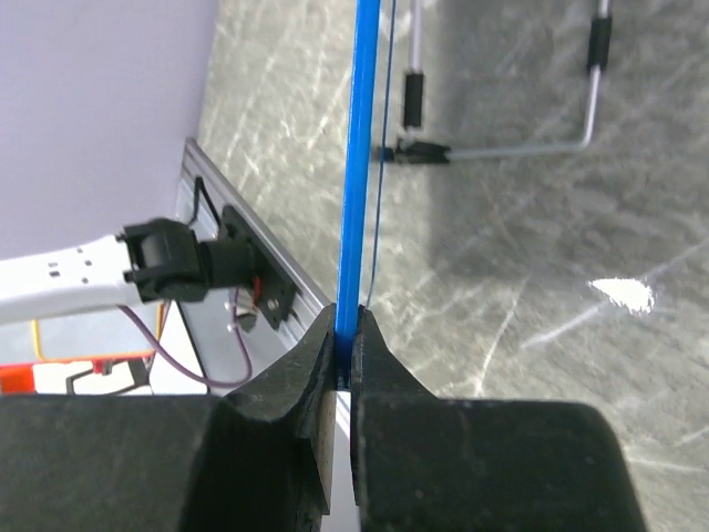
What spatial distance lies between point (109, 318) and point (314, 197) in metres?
0.63

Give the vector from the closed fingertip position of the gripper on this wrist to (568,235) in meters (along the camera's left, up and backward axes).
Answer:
(-0.127, 0.035, -0.108)

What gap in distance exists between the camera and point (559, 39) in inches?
9.97

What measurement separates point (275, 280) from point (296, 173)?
126mm

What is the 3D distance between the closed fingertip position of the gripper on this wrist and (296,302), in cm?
35.3

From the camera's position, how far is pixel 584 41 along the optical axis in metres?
0.24

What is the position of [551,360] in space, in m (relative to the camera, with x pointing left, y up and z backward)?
(-0.118, -0.061, -0.271)

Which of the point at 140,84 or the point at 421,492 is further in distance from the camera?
the point at 140,84

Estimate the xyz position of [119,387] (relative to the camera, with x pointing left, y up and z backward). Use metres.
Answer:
(1.089, -0.550, -1.925)

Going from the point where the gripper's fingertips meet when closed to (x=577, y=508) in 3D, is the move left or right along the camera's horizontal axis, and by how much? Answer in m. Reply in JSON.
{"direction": "right", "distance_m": 0.020}

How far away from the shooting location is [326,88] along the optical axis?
0.43m

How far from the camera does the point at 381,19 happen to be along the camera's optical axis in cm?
36.3

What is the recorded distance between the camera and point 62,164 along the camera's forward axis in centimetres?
63.8

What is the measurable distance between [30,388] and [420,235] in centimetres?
298.4

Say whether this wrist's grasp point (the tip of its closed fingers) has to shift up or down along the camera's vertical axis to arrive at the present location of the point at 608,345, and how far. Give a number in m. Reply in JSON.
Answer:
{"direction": "down", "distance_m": 0.028}

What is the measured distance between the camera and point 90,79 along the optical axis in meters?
0.59

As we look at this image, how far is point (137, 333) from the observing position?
90.9 cm

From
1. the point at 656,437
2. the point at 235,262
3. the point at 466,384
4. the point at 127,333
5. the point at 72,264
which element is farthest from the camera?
the point at 127,333

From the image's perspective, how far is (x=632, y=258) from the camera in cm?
23.3

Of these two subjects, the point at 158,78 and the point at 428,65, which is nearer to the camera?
the point at 428,65

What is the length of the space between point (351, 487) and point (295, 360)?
3.9 cm

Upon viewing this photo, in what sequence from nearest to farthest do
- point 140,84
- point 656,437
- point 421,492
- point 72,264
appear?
point 421,492 < point 656,437 < point 72,264 < point 140,84

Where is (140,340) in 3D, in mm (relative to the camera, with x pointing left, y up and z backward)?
(471, -162, -914)

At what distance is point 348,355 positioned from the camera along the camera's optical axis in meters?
0.12

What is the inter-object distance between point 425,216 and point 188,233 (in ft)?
0.94

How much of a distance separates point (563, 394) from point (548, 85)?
0.616ft

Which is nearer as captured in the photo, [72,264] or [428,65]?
[428,65]
